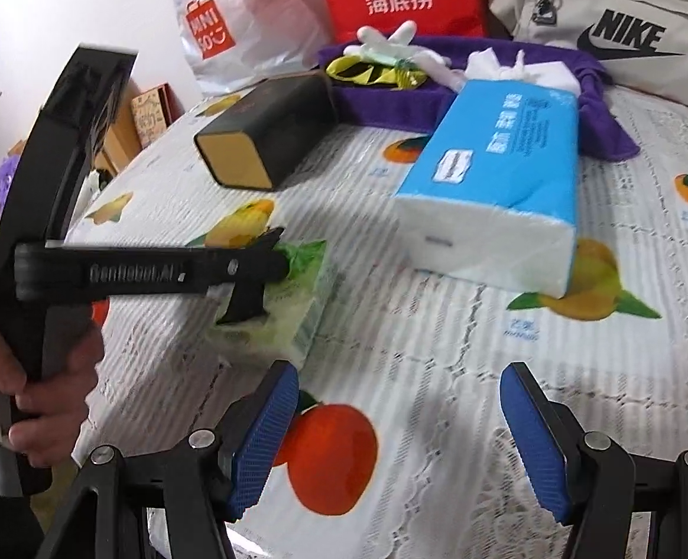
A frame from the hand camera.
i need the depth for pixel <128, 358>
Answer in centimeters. 22.2 cm.
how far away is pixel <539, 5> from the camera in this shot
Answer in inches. I'd say 11.9 in.
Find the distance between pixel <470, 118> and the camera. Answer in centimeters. Its depth is about 19.4 cm.
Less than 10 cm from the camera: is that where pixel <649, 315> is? nope
